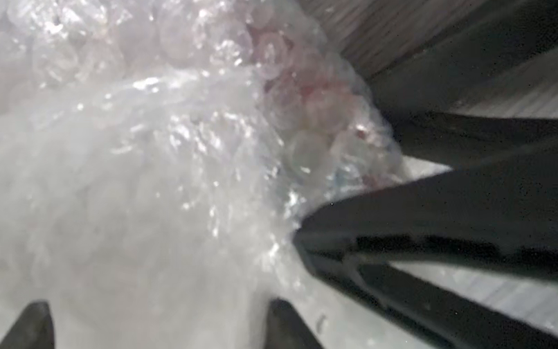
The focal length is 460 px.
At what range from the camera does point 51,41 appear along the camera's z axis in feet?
0.318

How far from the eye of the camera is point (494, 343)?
0.099 meters

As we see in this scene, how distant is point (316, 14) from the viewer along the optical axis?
12.9cm

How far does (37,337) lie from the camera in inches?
3.26

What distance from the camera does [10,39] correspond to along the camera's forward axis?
3.79 inches

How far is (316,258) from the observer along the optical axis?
10.4cm
